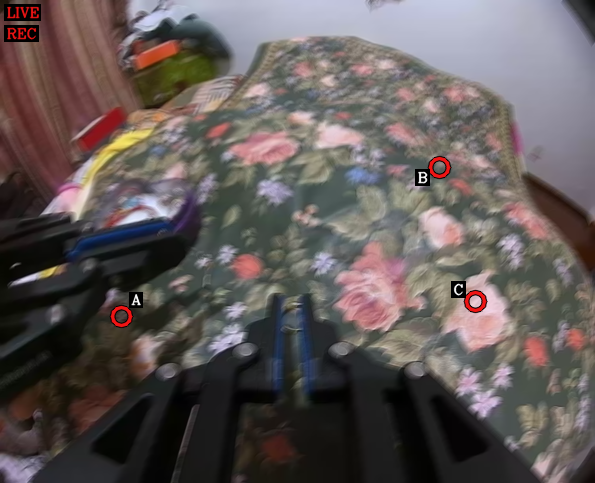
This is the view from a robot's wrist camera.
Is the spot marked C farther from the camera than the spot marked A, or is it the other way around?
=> the spot marked A
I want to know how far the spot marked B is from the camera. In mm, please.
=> approximately 205 mm
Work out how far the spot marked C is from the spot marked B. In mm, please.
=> approximately 147 mm
